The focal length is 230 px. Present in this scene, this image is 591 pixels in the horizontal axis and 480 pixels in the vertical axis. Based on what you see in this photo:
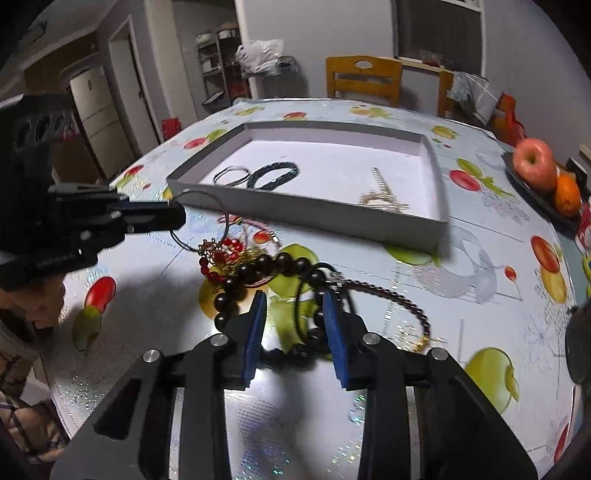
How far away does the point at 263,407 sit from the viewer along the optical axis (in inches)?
4.18

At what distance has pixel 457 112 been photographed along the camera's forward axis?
74.4 cm

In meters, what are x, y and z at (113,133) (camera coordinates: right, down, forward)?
(-2.598, -1.575, 2.225)

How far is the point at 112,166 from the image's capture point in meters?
2.440

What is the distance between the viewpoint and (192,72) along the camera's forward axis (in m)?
1.812

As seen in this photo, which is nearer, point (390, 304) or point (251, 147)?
point (390, 304)

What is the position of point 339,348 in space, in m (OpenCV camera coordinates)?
(0.018, 0.041, 0.079)

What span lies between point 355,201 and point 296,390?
17.8cm

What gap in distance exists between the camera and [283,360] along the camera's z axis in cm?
12.2

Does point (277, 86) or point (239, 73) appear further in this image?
point (239, 73)

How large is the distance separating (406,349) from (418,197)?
16.3 cm

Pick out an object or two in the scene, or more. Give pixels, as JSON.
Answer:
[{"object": "black bead bracelet", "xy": [259, 270]}]

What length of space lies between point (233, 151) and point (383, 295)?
31.1cm

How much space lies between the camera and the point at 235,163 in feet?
1.018

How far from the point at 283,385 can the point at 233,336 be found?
6.3 centimetres

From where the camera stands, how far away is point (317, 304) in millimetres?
150

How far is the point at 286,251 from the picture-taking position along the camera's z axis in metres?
0.188

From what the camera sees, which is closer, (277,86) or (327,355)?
(327,355)
